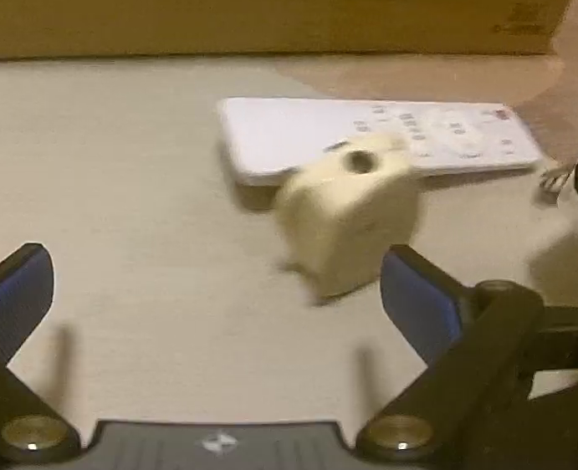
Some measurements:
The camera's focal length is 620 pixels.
Tell me the distance between the cream tape measure at column 349, row 224 and the open cardboard box at column 236, row 7.
a) 7.4 cm b) 20.0 cm c) 12.1 cm d) 32.9 cm
c)
Tell me the distance between the white remote at column 458, row 136 and the surface at column 403, row 367.
a) 23.5 cm b) 15.6 cm c) 10.4 cm d) 6.9 cm
c)
Tell me the distance between the surface at column 449, row 22 and the surface at column 99, row 378.
a) 22.7 cm b) 12.4 cm
a)
Tell me the distance between the surface at column 545, row 43 and the surface at column 65, row 106.
a) 25.7 cm b) 12.8 cm
a)
Tell me the distance between the surface at column 115, row 356 and the surface at column 553, row 28.
a) 58.0 cm b) 28.0 cm
b)
which one is more distant the open cardboard box at column 236, row 7 or the cream tape measure at column 349, row 224
a) the open cardboard box b) the cream tape measure
a)
quick check: the white remote at column 458, row 136 or the surface at column 115, row 356 closer to cam?
a) the white remote at column 458, row 136 b) the surface at column 115, row 356
b)
